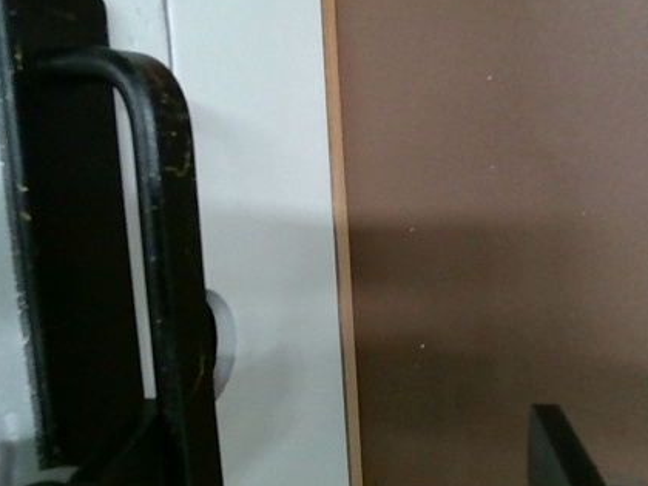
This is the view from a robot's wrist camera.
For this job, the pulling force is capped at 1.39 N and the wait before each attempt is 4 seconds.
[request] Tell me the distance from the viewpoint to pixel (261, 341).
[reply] 0.231 m
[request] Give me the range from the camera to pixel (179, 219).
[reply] 0.136 m
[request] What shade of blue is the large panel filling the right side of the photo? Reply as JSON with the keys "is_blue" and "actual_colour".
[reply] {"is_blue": false, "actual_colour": "brown"}
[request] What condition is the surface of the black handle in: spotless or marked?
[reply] The black handle is marked, with yellowish scuffs on it.
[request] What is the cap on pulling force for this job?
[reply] 1.39 N
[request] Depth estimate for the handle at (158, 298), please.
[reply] 0.135 m
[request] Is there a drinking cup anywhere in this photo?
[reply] No, no cup is visible.
